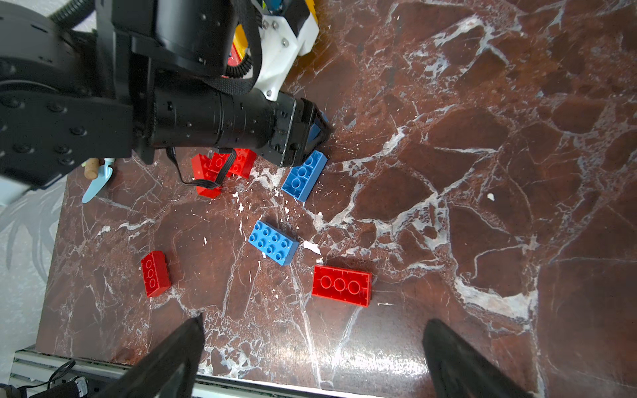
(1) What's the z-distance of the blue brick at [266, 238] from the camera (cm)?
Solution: 30.0 cm.
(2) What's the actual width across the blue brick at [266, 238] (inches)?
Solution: 1.3 in.
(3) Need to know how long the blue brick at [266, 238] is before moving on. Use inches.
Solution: 2.6 in.
